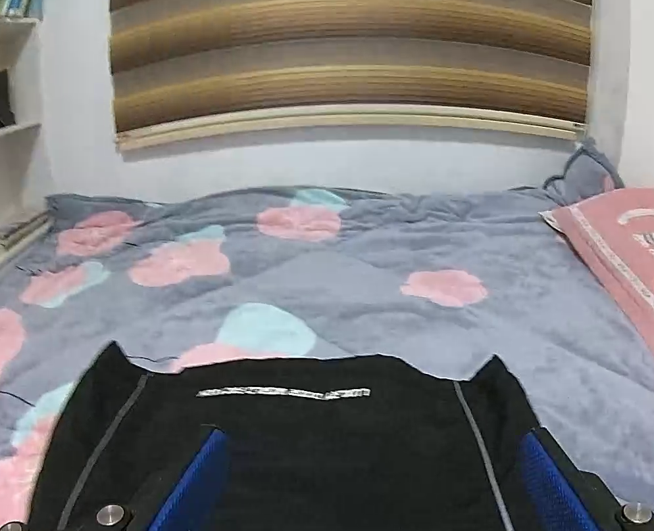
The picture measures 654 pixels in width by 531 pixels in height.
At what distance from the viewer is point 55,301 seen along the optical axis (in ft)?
2.452

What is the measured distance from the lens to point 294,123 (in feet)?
3.401

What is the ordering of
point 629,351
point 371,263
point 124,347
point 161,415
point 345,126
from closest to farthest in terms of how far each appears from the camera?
point 161,415
point 629,351
point 124,347
point 371,263
point 345,126

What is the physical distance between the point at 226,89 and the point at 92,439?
0.925m

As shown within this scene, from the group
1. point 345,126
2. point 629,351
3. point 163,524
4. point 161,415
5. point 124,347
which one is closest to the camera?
point 163,524

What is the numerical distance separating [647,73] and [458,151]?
0.601 m

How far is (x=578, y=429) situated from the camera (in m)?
0.379

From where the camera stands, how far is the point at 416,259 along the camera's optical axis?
816 millimetres

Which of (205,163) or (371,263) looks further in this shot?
(205,163)

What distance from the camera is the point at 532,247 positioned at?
0.831m

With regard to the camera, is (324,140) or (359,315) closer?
(359,315)

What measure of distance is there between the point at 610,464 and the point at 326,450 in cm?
32.2

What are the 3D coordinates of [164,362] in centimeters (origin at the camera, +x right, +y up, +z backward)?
(-25.0, -13.9, -56.7)

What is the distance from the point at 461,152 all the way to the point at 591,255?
49.1 cm

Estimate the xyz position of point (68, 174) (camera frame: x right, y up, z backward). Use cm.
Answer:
(-87.8, 33.5, -114.0)

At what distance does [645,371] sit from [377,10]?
989 millimetres

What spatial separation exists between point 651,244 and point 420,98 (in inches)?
26.41

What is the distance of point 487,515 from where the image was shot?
25.0 cm

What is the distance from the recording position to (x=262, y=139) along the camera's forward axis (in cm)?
109.1

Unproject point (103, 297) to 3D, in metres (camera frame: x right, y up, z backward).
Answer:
(-0.471, -0.051, -0.752)

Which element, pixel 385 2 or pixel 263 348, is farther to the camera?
pixel 385 2

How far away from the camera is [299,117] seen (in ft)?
3.376

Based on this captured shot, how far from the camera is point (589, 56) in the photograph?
86.1 centimetres
